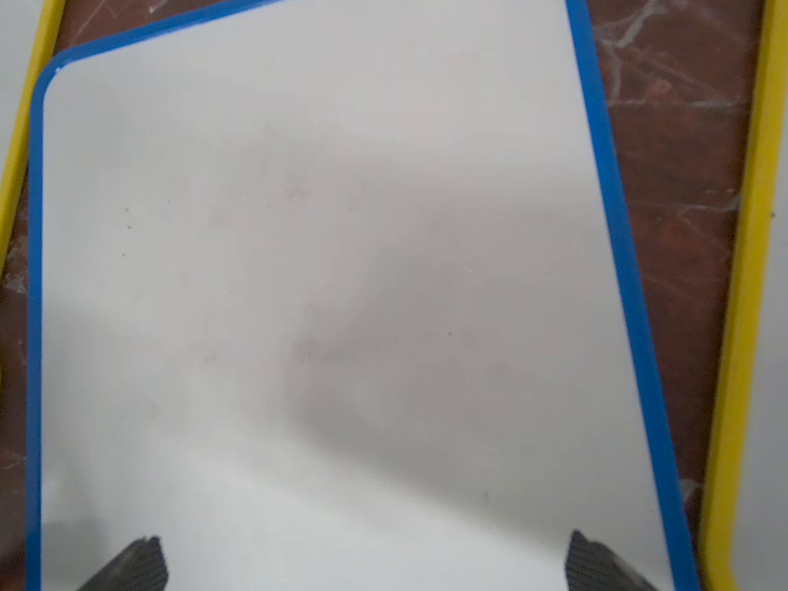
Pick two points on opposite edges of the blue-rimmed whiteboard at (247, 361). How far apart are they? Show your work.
Real size ≈ 21.5 cm
Edge pixels: (31, 402), (640, 287)
Size in the image = √((640 − 31)² + (402 − 287)²) = 620 px
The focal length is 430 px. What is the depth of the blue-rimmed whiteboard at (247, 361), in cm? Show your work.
Distance from the camera = focal length × real size / size in the image = 430 × 21.5 / 620 = 14.9 cm
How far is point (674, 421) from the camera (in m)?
0.122
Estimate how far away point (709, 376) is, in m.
0.122
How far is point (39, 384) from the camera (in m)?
0.166
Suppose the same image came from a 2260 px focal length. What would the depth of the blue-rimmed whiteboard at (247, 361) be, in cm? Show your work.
Distance from the camera = focal length × real size / size in the image = 2260 × 21.5 / 620 = 78.4 cm
